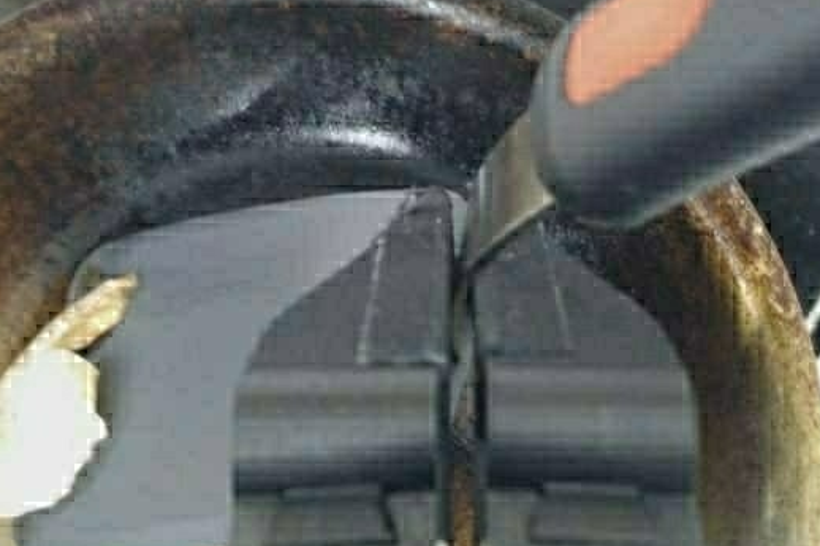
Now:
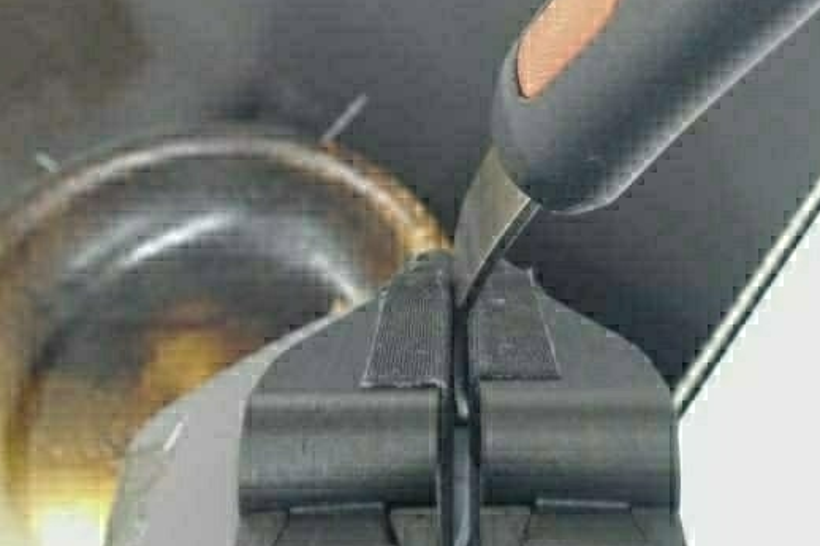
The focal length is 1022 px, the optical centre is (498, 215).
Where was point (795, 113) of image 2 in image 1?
out of view
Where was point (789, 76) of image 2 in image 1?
out of view
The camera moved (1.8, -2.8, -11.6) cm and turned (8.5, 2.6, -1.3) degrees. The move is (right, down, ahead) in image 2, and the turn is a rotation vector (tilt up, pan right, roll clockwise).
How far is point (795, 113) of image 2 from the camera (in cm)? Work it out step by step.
Match in image 1: out of view, so can't triangulate
Depth ≈ 38.3 cm
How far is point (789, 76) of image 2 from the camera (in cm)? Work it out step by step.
Match in image 1: out of view, so can't triangulate
Depth ≈ 39.1 cm
